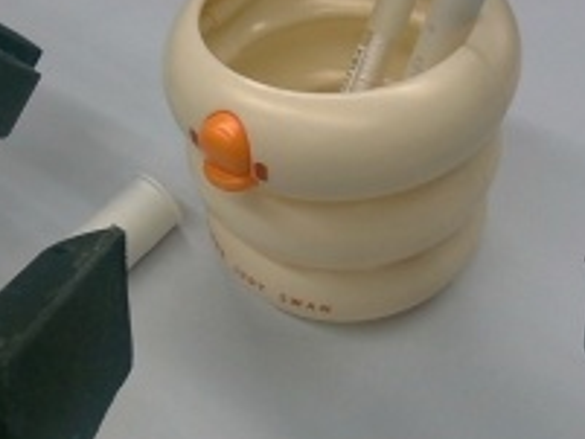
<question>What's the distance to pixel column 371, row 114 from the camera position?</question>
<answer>0.149 metres from the camera.</answer>
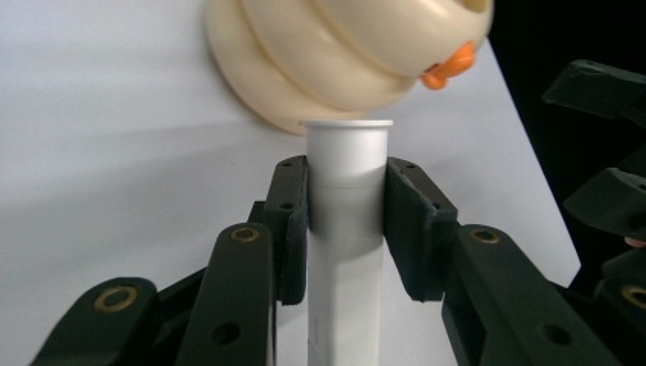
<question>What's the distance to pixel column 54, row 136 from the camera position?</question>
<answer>0.112 metres from the camera.</answer>
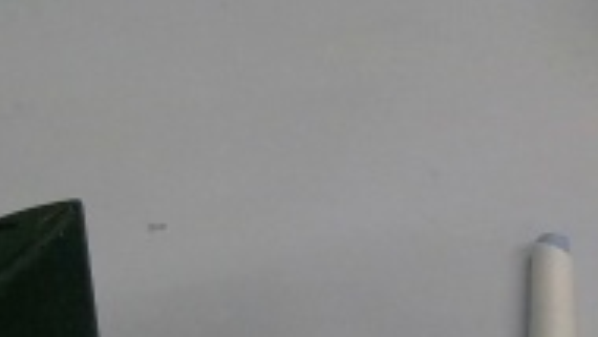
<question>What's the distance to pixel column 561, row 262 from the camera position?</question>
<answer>0.197 metres from the camera.</answer>
